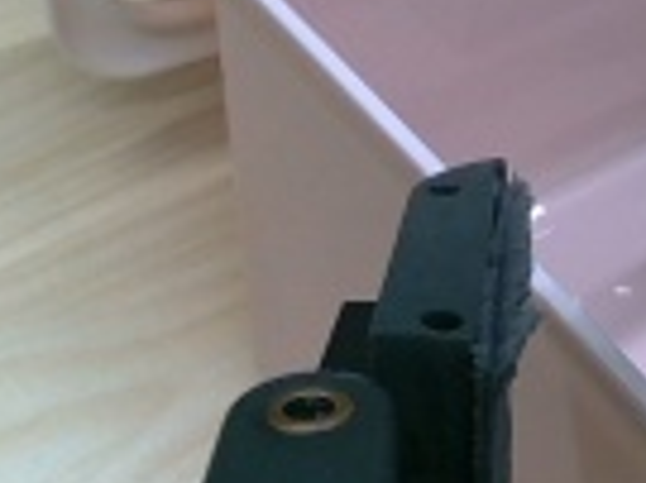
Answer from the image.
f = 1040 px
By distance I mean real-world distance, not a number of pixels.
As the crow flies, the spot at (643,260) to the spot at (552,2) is 7.8 cm.
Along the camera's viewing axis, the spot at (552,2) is 23.6 cm out.
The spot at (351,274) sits 16.7 cm from the camera.
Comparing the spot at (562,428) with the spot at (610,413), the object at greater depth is the spot at (562,428).
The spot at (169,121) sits 31.2 cm from the camera.
